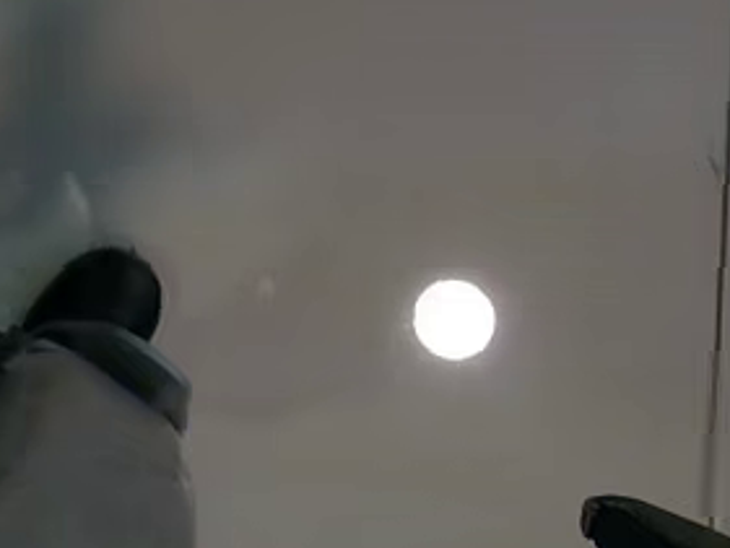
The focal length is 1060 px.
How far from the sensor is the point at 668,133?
0.629m

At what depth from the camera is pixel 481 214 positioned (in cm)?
62.2

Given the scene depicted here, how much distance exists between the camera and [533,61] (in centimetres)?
61.9

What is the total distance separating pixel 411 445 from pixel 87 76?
0.287m

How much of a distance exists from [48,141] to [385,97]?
0.195 meters

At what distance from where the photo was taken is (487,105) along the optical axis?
0.617 m

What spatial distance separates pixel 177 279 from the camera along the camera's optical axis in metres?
0.607

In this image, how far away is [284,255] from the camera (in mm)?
611

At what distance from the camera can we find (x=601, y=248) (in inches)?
24.86

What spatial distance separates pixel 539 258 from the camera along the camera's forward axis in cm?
62.8

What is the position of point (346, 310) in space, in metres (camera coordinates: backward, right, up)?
(-0.617, -0.012, -0.021)

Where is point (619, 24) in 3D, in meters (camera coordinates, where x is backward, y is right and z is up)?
(-0.621, 0.136, 0.135)

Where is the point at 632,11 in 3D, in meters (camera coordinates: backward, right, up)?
(-0.620, 0.143, 0.142)

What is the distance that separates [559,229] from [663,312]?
0.078 meters

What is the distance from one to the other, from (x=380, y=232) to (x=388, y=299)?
39 mm

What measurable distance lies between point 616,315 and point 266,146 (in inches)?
8.85

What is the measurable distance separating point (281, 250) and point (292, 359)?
0.210ft

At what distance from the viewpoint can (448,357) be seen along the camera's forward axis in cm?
62.5
